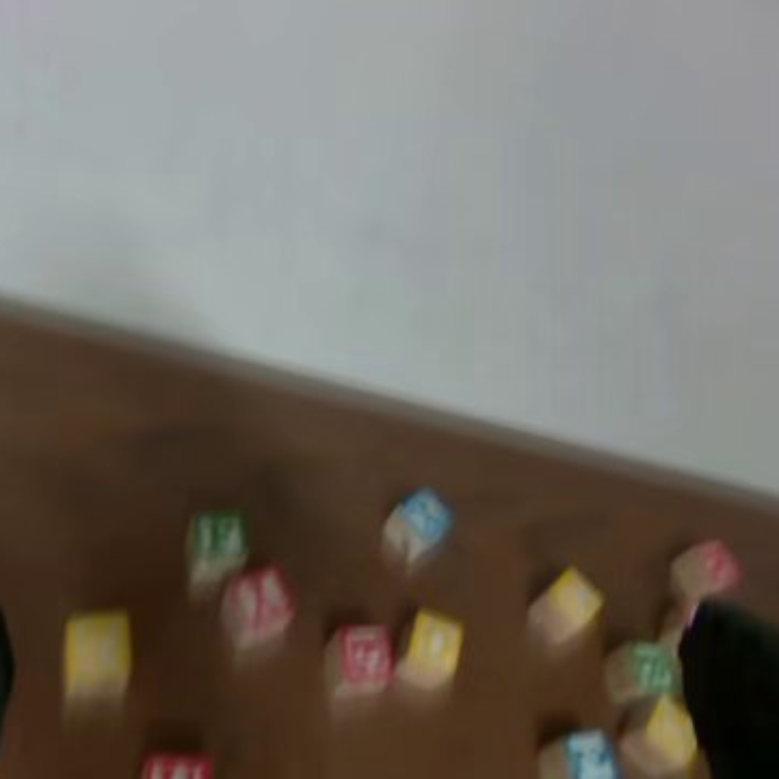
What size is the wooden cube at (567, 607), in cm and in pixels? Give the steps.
Actual size ≈ 4.7 cm
Edges: (541, 634), (590, 585)
Apparent size = sqrt((590 - 541)^2 + (634 - 585)^2) = 69 px
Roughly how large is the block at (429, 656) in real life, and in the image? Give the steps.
Actual size ≈ 4.5 cm
Edges: (419, 687), (443, 615)
Apparent size = sqrt((443 - 419)^2 + (687 - 615)^2) = 76 px
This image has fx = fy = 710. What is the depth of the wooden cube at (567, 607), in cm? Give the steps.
Distance = focal length * actual size / apparent size = 710 * 4.7 / 69 = 48.4 cm
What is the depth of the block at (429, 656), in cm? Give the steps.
Distance = focal length * actual size / apparent size = 710 * 4.5 / 76 = 42.0 cm
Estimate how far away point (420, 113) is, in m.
0.397
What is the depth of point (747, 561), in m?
0.578
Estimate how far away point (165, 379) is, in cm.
51.2
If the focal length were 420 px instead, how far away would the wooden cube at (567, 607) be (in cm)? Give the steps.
Distance = focal length * actual size / apparent size = 420 * 4.7 / 69 = 28.6 cm
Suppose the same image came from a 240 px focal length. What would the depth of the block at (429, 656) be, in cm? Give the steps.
Distance = focal length * actual size / apparent size = 240 * 4.5 / 76 = 14.2 cm
